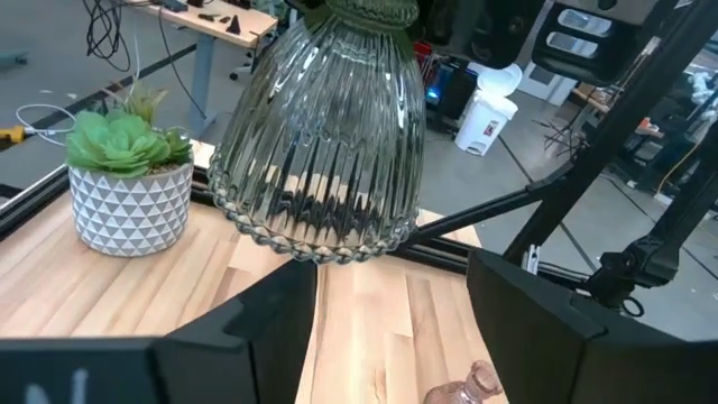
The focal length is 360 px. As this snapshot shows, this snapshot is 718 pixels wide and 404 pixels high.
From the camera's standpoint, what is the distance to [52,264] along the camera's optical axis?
0.420 metres

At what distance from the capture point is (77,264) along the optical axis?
0.431 metres

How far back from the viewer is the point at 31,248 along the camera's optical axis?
42.7cm

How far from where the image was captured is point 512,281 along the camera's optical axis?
0.081 meters

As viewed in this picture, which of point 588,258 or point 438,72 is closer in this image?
point 588,258

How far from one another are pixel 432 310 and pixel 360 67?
0.541m

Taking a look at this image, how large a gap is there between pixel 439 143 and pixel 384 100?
379.9 cm

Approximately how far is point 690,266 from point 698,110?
6.598 ft

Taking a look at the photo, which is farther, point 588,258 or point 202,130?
point 588,258

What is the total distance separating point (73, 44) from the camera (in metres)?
2.772

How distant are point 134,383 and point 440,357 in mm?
528

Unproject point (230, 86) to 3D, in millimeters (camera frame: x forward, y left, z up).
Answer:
(3145, 1141, 1029)

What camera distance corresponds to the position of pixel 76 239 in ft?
1.498

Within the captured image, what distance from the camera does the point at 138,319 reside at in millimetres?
404

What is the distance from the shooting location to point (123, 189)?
0.401 m

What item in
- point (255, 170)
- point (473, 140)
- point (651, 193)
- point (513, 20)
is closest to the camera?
point (255, 170)

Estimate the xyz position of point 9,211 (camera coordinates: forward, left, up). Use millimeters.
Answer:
(440, 431, -8)

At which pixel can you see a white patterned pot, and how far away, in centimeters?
(128,184), 39.9 centimeters
